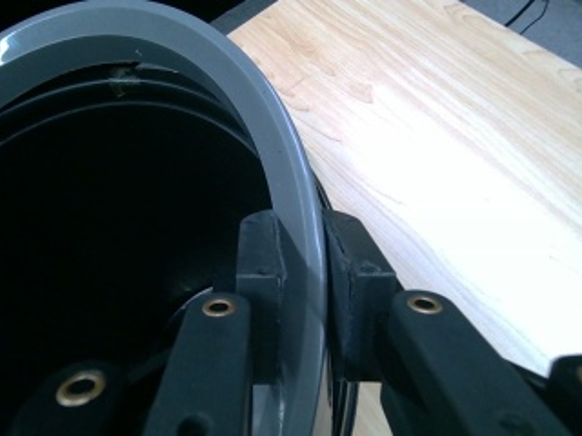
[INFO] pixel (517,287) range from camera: 0.364 metres
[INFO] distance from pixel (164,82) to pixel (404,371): 0.149 metres
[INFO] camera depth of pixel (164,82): 0.166 metres
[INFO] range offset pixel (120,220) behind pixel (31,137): 0.033 metres
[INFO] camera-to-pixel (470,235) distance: 0.392 metres
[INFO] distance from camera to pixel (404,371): 0.068 metres
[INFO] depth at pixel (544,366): 0.335 metres
